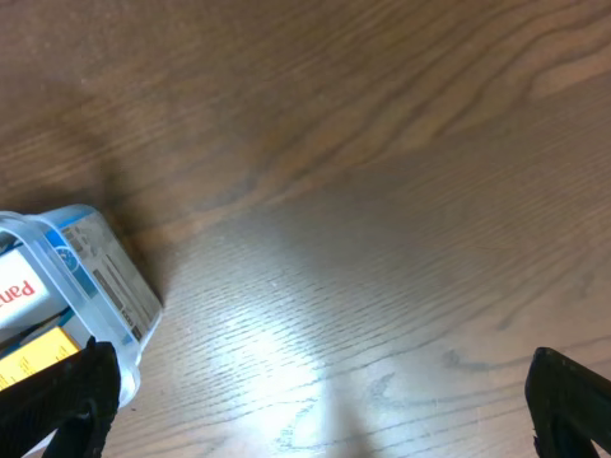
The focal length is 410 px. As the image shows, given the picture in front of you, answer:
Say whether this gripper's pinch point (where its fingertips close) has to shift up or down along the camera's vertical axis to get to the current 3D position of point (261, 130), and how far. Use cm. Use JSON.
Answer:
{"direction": "up", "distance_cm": 10.8}

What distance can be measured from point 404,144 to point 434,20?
0.090 metres

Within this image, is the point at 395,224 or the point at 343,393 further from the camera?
the point at 343,393

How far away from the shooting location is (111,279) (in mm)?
286

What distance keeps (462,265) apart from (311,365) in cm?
15.6

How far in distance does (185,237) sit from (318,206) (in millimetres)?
108

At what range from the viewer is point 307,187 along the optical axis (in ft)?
1.059

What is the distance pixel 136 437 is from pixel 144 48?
1.069 ft

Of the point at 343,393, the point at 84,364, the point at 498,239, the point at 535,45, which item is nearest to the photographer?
the point at 84,364

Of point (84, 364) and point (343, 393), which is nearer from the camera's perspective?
point (84, 364)

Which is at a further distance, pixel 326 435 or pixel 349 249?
pixel 326 435

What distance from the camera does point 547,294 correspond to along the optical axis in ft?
1.147

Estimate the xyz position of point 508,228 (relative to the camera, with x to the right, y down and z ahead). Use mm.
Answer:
(168, 0, 334)

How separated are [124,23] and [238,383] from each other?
296mm

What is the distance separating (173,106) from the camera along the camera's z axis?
0.306m

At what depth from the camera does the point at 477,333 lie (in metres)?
0.357

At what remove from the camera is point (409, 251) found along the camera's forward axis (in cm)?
33.7

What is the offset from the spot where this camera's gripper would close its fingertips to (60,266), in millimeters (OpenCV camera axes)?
(-148, -12, 154)

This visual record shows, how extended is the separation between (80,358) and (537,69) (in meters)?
0.345

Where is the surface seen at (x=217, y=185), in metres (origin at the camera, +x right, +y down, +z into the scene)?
(-0.068, -0.034, 0.321)

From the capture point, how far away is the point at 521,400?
14.76 inches

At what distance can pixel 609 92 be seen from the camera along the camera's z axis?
30.9 cm

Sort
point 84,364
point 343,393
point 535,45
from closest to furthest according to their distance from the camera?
point 84,364, point 535,45, point 343,393

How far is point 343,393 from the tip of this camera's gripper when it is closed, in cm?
29.7

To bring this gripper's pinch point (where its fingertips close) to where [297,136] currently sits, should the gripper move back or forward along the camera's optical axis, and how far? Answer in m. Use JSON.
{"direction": "forward", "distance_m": 0.218}

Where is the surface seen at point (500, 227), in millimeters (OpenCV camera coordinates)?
(161, -2, 334)

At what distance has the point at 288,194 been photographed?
1.062 ft
